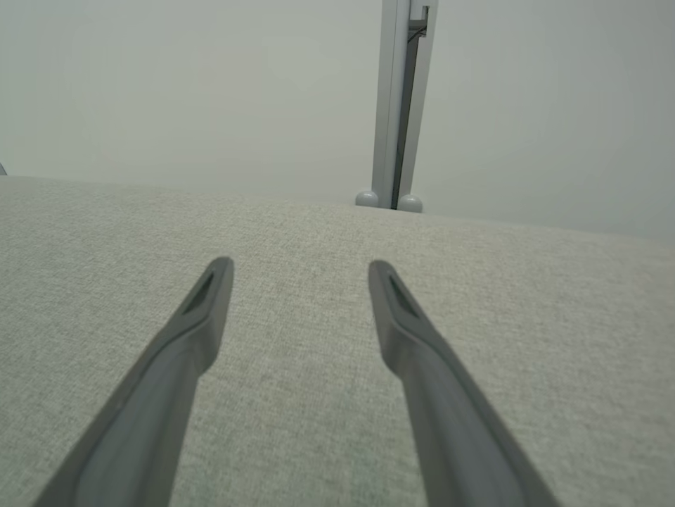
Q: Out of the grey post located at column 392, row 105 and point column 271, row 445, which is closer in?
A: point column 271, row 445
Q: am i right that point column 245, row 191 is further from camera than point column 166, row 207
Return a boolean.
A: true
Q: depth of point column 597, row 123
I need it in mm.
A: 446
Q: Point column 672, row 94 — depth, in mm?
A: 409
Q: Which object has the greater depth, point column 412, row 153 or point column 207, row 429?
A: point column 412, row 153
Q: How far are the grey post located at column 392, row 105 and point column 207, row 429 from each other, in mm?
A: 483
